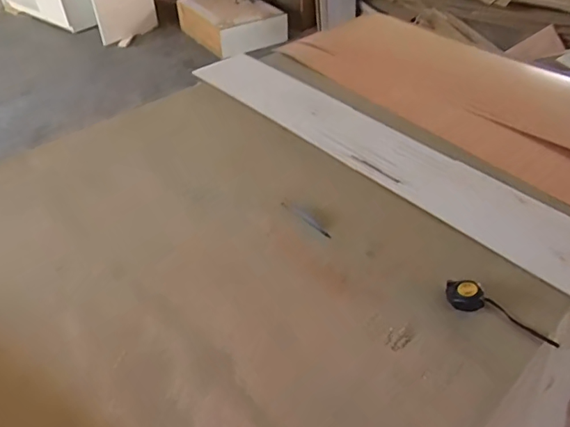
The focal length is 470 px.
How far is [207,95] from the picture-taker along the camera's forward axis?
1488 millimetres

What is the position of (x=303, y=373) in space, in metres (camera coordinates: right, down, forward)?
(0.030, 0.259, 0.767)

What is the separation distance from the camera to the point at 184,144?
50.44 inches

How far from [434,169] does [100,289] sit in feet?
2.615

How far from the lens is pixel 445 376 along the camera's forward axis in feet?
2.477

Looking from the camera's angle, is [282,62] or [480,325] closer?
[480,325]

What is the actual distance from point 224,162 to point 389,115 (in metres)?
0.481

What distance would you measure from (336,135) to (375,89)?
0.582 metres

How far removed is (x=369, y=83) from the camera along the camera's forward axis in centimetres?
174.4

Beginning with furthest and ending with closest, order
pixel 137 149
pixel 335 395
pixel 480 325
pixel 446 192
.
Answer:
pixel 137 149 > pixel 446 192 > pixel 480 325 > pixel 335 395

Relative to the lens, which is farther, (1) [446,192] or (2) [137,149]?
(2) [137,149]

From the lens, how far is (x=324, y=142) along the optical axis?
4.122ft

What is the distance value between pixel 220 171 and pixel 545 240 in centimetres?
76.7

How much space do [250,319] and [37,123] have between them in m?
2.157

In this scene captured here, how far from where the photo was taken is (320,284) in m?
0.921

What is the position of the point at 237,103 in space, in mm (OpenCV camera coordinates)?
(-141, -328, 1426)

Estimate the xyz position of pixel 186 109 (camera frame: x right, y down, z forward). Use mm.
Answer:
(-292, -309, 1421)

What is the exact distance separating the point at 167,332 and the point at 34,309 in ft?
0.806

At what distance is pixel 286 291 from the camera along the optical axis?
0.878m

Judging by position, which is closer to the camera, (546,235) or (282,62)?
(546,235)

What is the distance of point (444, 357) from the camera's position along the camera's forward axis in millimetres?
782

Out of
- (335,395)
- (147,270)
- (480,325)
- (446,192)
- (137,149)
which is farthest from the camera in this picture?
(137,149)

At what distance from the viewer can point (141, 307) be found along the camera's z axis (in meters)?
0.872
